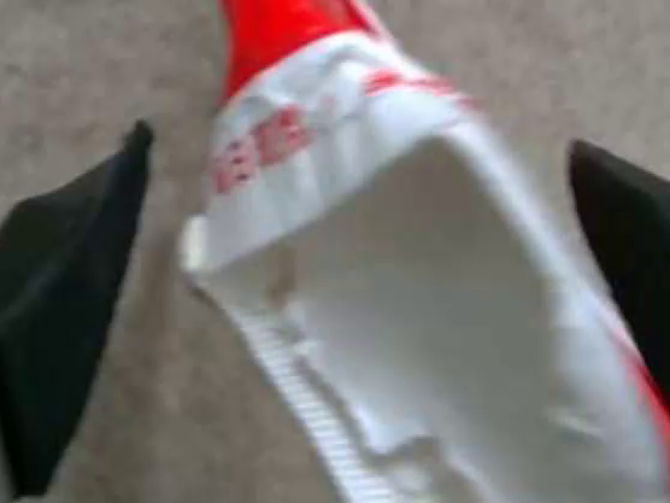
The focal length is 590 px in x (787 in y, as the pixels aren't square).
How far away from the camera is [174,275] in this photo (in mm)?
152

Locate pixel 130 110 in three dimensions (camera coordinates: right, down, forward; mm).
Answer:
(-57, -30, 160)

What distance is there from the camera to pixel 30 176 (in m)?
0.146

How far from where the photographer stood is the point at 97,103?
0.157m

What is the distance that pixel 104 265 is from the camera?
99mm

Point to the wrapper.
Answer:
(413, 279)

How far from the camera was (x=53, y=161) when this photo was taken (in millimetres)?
149

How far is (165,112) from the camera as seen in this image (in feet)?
0.537

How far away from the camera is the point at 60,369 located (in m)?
0.086

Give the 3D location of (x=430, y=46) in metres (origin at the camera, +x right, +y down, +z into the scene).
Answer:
(0.034, -0.054, 0.204)

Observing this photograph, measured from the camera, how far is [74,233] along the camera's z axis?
91mm
